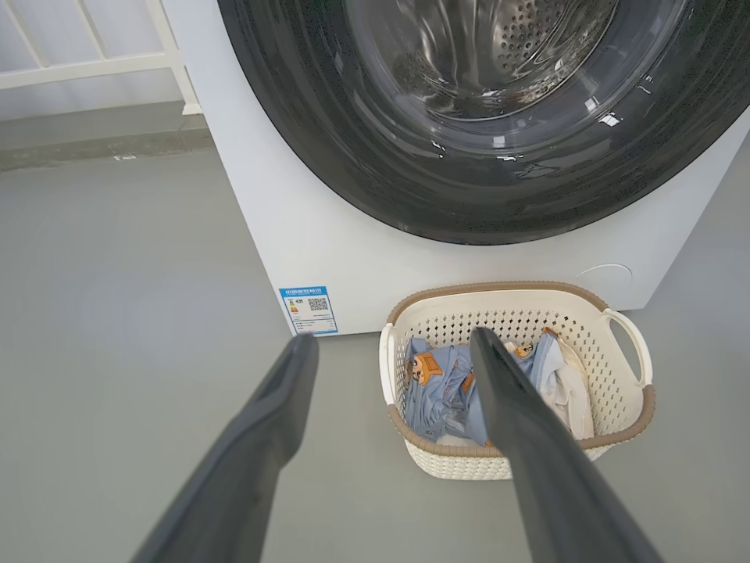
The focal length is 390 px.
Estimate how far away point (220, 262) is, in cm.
73.9
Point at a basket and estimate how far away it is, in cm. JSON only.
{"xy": [518, 307], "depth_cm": 52.0}
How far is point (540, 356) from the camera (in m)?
0.49
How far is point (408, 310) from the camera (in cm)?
49.0
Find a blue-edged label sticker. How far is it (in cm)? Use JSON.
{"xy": [306, 299], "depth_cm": 52.9}
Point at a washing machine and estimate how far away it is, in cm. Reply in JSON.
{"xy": [466, 141], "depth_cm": 39.0}
